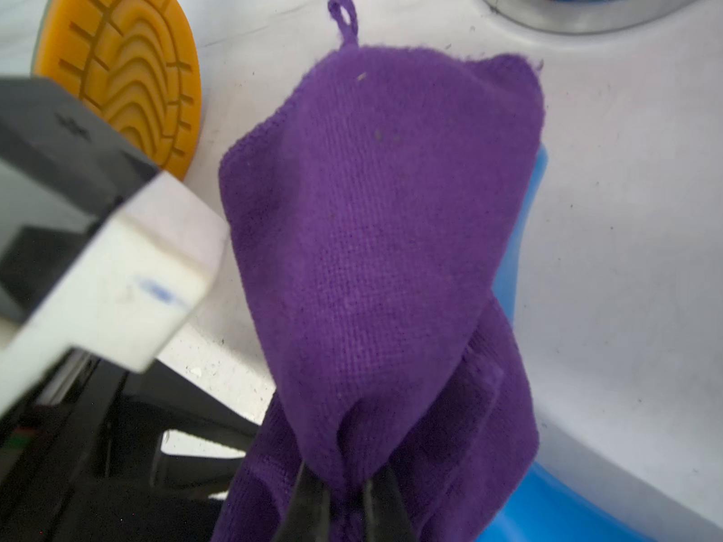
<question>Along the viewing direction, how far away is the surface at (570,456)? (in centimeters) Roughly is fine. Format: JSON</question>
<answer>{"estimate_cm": 15}</answer>
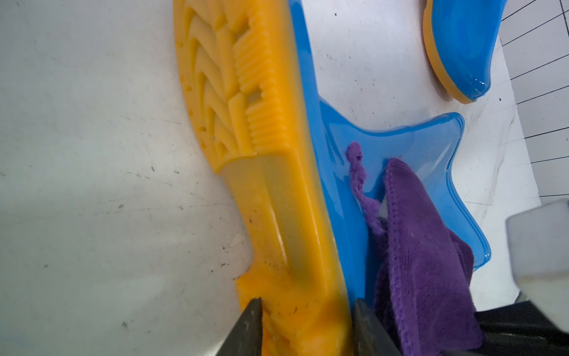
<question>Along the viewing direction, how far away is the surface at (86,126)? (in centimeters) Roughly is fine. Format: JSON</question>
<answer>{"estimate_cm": 10}</answer>
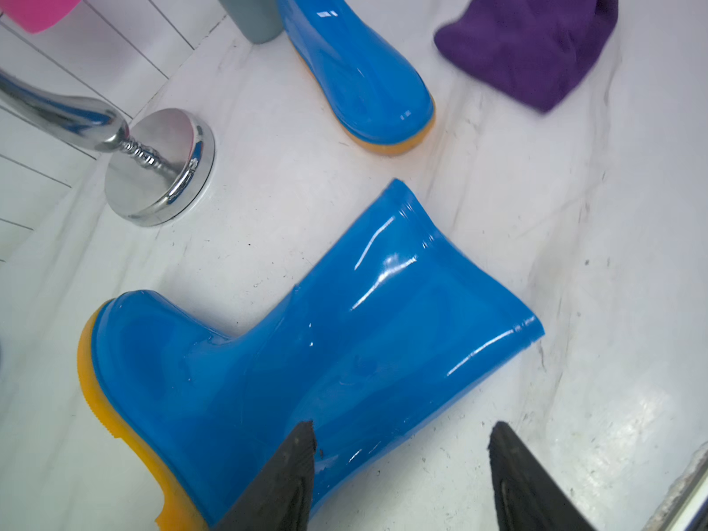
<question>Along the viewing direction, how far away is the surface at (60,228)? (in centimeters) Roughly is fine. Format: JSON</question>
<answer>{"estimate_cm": 44}</answer>
